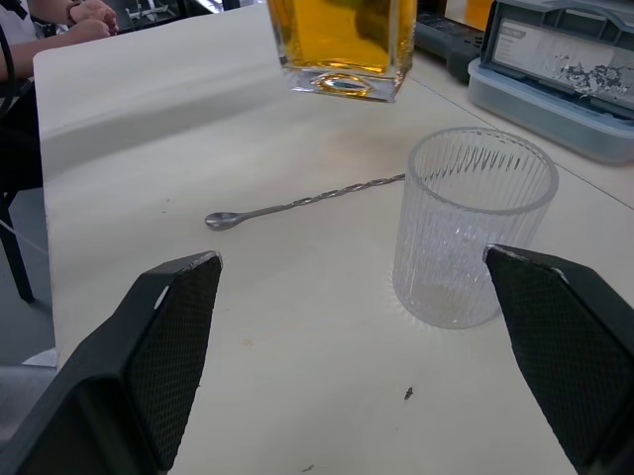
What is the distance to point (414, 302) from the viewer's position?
226mm

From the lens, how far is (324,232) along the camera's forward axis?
28.4 centimetres

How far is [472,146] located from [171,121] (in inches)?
12.17

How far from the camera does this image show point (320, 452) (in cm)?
18.1

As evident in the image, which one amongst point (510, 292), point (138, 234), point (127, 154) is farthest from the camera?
point (127, 154)

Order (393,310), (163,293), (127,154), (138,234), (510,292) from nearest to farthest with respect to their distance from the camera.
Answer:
1. (163,293)
2. (510,292)
3. (393,310)
4. (138,234)
5. (127,154)

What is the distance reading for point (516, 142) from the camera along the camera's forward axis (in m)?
0.199

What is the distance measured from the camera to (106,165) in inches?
13.73

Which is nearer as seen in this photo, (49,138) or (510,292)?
(510,292)

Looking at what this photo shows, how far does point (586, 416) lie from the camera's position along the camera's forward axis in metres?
0.067

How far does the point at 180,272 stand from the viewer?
2.98 inches

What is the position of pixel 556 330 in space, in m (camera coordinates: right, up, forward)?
(0.046, -0.019, 0.074)

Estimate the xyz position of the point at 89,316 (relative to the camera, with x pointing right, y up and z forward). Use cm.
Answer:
(-14.0, -5.1, 23.8)

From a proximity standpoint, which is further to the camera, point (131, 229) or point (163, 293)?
point (131, 229)

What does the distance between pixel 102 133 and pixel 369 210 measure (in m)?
0.283

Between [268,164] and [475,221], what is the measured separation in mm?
217

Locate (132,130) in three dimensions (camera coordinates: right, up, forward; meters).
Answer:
(-0.186, 0.104, 0.390)

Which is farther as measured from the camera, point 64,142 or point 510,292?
point 64,142

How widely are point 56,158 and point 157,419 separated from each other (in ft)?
1.236

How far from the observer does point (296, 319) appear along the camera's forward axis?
23.3 centimetres

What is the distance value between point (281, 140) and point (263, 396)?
243mm

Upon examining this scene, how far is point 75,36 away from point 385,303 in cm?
93.7

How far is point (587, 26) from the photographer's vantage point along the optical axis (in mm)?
298
